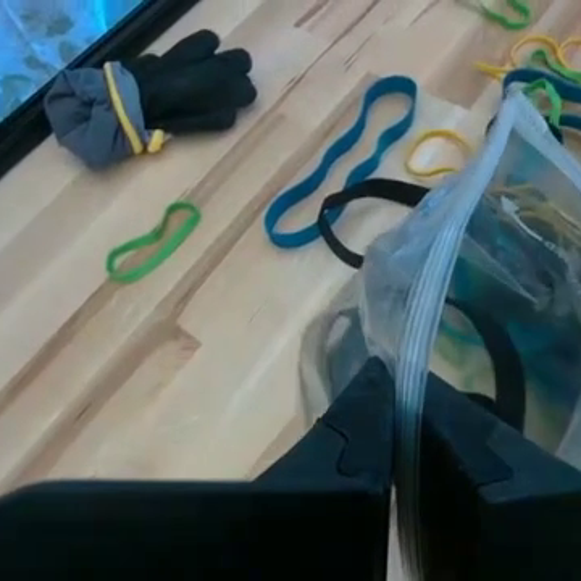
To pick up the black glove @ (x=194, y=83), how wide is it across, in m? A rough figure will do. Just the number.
0.09
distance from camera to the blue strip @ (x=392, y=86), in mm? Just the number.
393
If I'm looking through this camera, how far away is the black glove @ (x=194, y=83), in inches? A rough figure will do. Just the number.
15
